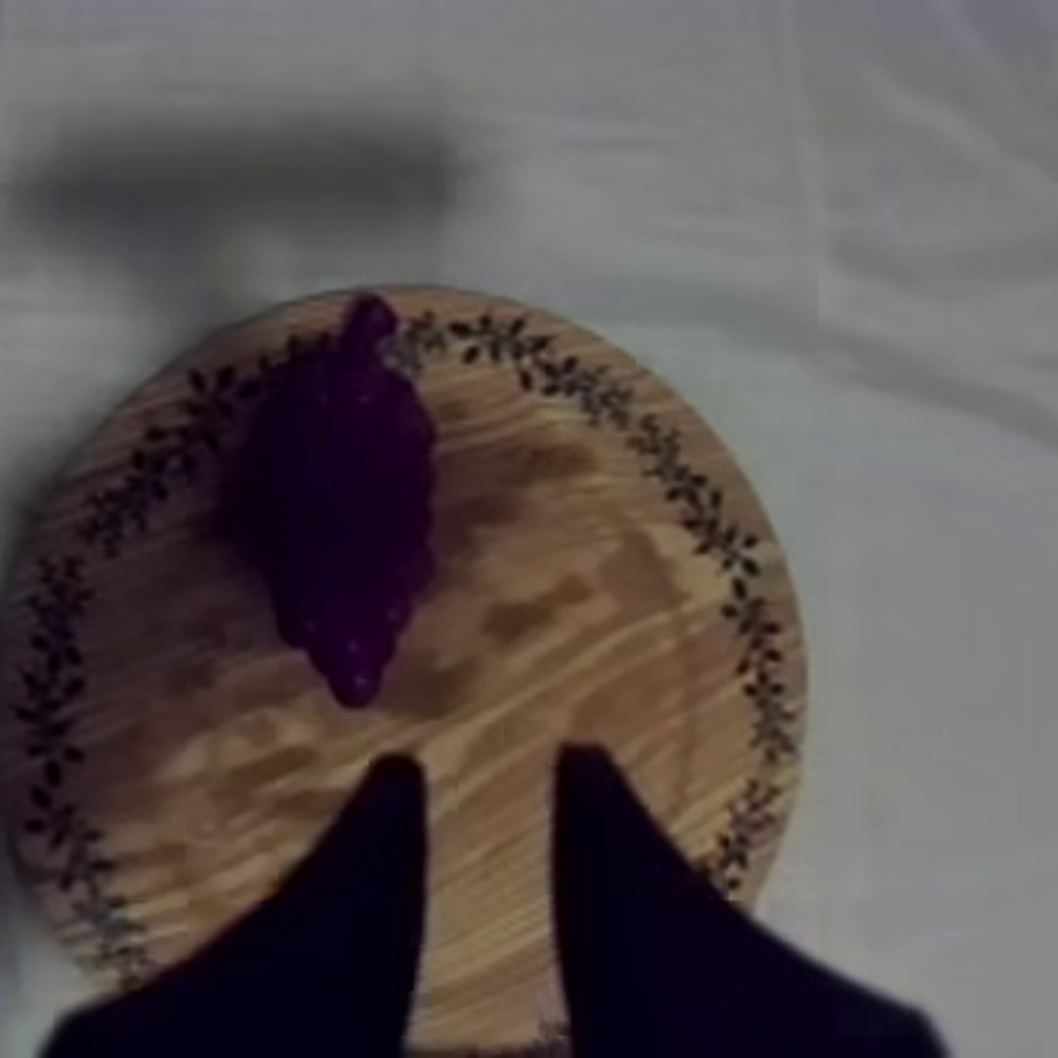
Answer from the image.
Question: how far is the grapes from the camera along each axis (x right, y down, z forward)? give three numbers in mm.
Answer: -58, -3, 328

